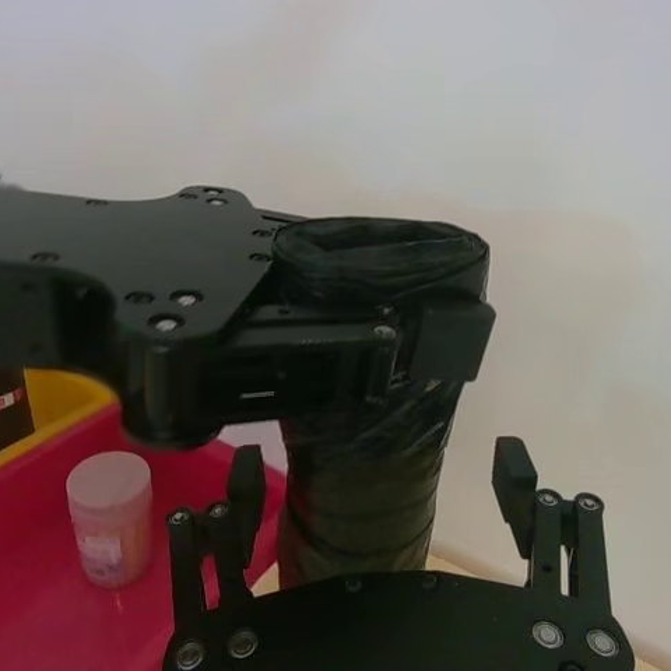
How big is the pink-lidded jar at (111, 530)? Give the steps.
Physical span ≈ 8.8 cm
Edge pixels: (106, 452), (116, 585)
Apparent span = √((116 - 106)² + (585 - 452)²) = 133 px
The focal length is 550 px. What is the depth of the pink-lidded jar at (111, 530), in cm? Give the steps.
Depth = focal length × physical span / apparent span = 550 × 8.8 / 133 = 36.4 cm
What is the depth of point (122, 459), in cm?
35.8
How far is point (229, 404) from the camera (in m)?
0.117
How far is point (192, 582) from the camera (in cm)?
11.2
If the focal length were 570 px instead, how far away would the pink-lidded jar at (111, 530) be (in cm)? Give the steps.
Depth = focal length × physical span / apparent span = 570 × 8.8 / 133 = 37.7 cm
